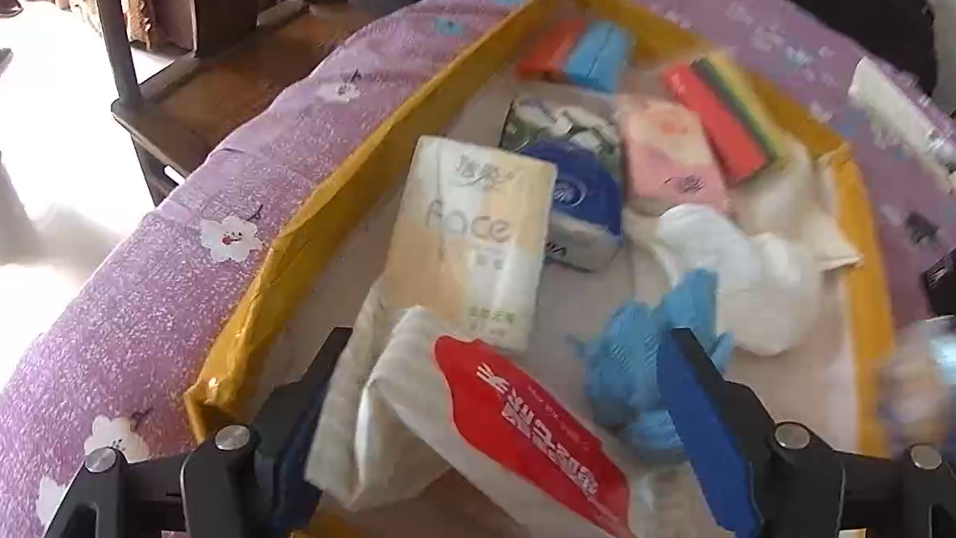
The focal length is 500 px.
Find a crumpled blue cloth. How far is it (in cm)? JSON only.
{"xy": [636, 355], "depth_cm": 12.8}
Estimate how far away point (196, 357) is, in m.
0.123
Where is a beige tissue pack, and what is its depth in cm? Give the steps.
Position in the image: (475, 226)
Opposite edges: (394, 223), (543, 259)
Apparent span = √((543 − 394)² + (259 − 223)²) = 153 px
Real span ≈ 4.9 cm
Depth = focal length × real span / apparent span = 500 × 4.9 / 153 = 16.0 cm
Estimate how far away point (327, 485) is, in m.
0.071
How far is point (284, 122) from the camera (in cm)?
20.0
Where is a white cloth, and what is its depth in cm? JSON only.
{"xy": [751, 273], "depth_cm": 19.3}
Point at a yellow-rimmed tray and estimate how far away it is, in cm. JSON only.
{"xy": [249, 307], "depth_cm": 10.8}
